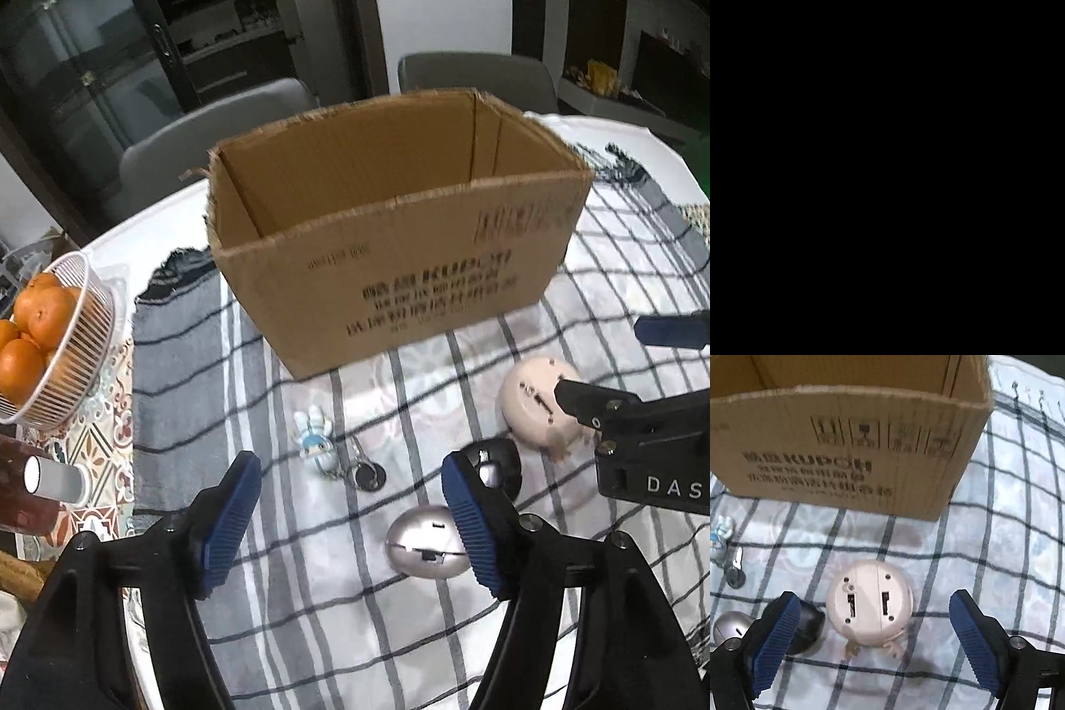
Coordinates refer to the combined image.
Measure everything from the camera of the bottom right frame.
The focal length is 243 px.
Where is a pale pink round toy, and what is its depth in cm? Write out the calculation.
Location: (870, 609)
Edge pixels: (826, 610), (913, 607)
Size in pixels = sqrt((913 - 826)**2 + (610 - 607)**2) = 87 px
Physical size ~ 6.9 cm
Depth = focal length * physical size / size in pixels = 243 * 6.9 / 87 = 19.3 cm
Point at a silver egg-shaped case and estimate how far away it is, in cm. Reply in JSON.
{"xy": [729, 631], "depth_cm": 17.9}
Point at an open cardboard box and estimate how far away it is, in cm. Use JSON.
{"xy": [831, 448], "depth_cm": 14.4}
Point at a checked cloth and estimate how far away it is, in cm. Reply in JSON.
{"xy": [1047, 503], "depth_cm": 24.0}
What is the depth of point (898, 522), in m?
0.24
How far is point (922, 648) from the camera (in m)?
0.20
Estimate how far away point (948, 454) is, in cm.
13.1
